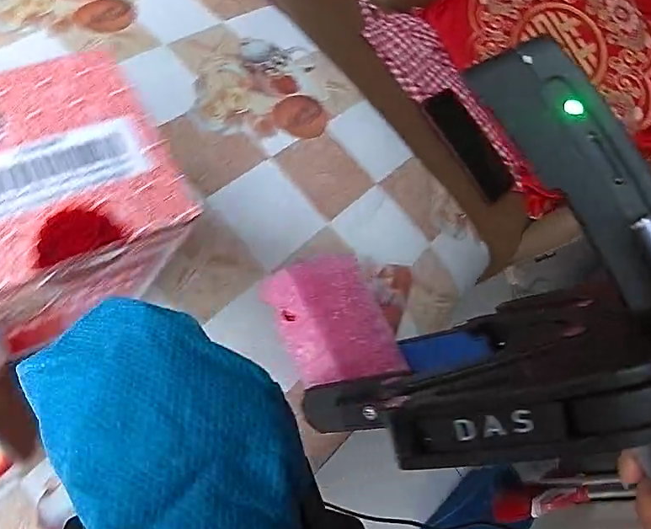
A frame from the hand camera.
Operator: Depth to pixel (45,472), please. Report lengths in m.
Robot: 0.224 meters
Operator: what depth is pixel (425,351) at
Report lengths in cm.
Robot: 22.1 centimeters
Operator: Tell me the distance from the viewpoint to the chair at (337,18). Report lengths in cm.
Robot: 67.6 centimeters
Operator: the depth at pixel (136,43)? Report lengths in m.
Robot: 0.354 meters
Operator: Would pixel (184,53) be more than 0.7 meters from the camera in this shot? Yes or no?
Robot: No
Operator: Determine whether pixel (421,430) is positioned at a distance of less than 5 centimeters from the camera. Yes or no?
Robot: No
